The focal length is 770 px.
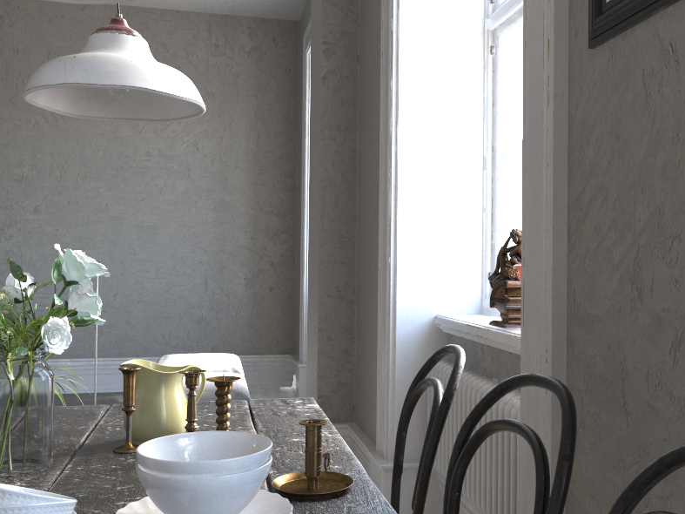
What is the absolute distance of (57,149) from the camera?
671 cm

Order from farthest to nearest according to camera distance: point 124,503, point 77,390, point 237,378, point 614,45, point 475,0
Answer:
point 77,390 → point 475,0 → point 237,378 → point 614,45 → point 124,503

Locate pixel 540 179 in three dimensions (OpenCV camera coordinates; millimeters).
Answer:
(432, -171, 1657)

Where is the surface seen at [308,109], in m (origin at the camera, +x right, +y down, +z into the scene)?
(-0.27, -1.18, 6.19)

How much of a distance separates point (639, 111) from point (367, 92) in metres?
2.57

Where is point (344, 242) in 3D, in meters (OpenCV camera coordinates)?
(0.01, -0.07, 4.01)

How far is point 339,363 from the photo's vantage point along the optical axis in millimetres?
4001

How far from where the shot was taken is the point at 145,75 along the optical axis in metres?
1.61

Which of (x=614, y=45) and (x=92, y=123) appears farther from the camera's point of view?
(x=92, y=123)

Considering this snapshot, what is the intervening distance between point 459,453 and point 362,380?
2.34 m

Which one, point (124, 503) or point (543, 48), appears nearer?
point (124, 503)

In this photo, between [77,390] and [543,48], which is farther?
[77,390]

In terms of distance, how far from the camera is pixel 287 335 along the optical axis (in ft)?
23.0

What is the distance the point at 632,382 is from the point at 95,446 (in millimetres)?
1084

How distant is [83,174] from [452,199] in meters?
4.47

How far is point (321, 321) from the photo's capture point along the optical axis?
157 inches

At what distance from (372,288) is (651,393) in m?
2.39

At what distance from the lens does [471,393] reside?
8.35 feet

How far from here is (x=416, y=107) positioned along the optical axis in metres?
3.13

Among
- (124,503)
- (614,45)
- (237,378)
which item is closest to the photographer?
(124,503)

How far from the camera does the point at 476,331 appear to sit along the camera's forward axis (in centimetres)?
263

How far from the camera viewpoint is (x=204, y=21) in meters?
6.91

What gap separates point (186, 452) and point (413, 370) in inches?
80.9
